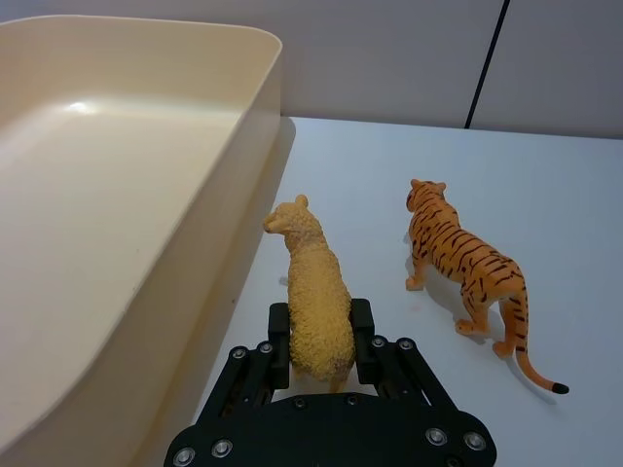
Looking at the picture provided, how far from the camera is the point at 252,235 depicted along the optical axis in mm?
263

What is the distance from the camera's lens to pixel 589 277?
0.239 m

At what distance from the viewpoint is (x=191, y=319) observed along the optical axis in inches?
7.75

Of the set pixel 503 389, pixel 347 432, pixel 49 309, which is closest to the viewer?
pixel 347 432

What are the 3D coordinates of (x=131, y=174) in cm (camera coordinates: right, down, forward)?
(-14.6, -4.8, 31.1)

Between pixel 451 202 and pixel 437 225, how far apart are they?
4.12 inches

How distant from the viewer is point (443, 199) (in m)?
0.209

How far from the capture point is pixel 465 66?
1.066ft

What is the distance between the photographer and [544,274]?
24.2cm

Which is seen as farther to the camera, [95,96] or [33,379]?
[95,96]

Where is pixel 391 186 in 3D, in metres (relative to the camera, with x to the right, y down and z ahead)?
(0.063, -0.037, 0.301)

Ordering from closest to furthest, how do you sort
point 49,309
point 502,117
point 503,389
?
point 503,389 < point 49,309 < point 502,117

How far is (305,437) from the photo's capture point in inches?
4.04

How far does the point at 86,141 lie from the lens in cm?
34.2

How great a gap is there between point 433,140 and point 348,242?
0.146 m

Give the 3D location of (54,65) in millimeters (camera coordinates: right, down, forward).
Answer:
(-238, -157, 353)

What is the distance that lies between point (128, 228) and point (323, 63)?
21.7 cm

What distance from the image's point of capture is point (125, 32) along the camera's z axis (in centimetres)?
33.9

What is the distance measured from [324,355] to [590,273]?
195 mm

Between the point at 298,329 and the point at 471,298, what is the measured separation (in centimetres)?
8.7

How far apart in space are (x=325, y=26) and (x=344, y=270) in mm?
211

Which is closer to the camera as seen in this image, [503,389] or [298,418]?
[298,418]

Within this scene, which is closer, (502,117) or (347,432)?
(347,432)
